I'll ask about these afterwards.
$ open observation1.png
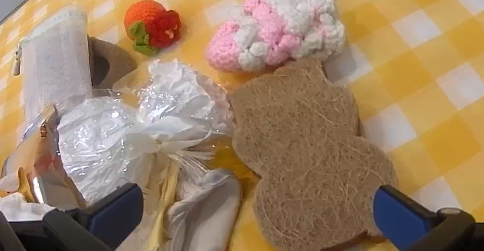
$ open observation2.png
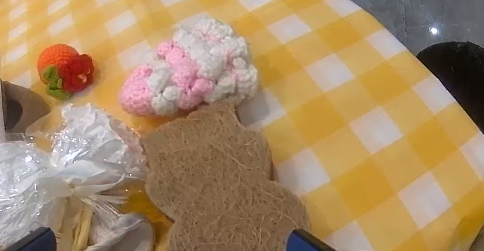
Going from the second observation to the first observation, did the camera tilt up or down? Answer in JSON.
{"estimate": "down"}
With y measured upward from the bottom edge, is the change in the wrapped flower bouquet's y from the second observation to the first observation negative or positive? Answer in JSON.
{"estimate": "positive"}
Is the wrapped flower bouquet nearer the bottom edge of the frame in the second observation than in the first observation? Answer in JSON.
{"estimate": "yes"}
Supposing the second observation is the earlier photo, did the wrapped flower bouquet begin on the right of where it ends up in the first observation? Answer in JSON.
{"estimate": "no"}
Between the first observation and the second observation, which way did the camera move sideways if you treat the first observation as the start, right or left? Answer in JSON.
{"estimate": "right"}
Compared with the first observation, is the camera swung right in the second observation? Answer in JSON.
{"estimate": "yes"}
